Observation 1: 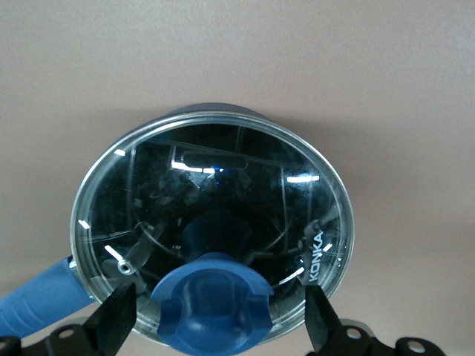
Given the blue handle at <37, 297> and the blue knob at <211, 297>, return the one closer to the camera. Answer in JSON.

{"answer": "blue knob"}

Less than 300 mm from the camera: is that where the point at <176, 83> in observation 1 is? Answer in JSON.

{"answer": true}

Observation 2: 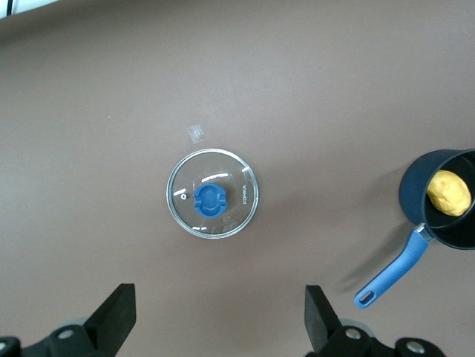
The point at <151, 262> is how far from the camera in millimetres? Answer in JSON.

{"answer_mm": 567}

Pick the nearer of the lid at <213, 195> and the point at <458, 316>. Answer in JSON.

{"answer": "lid at <213, 195>"}

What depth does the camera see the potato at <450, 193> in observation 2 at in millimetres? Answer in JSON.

{"answer_mm": 502}

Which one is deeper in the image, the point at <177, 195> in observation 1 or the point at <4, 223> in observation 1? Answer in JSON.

{"answer": "point at <4, 223> in observation 1"}

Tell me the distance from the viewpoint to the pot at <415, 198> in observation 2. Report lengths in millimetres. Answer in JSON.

{"answer_mm": 487}

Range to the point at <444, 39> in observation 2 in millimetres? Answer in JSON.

{"answer_mm": 503}

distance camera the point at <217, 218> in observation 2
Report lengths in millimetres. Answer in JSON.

{"answer_mm": 554}

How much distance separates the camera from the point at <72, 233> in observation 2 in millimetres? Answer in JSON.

{"answer_mm": 558}

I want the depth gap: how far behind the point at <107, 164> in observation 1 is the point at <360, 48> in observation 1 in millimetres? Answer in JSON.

{"answer_mm": 61}

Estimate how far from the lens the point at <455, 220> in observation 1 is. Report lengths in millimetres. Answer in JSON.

{"answer_mm": 285}

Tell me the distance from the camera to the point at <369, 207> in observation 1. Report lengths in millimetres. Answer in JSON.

{"answer_mm": 273}

